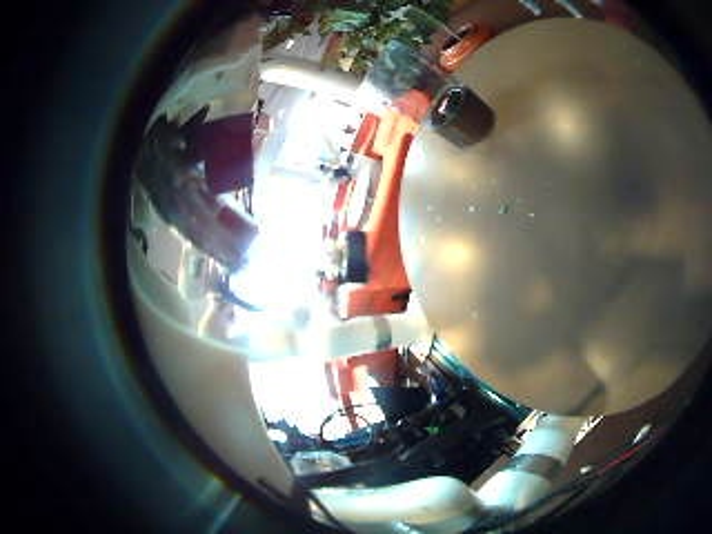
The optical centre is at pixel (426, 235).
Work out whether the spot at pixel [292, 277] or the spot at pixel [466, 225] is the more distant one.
The spot at pixel [292, 277], it's more distant.
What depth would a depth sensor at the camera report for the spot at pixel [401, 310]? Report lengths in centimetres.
About 178.1 centimeters from the camera.
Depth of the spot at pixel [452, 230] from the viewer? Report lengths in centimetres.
About 34.9 centimeters.
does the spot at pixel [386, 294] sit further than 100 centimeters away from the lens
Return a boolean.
true
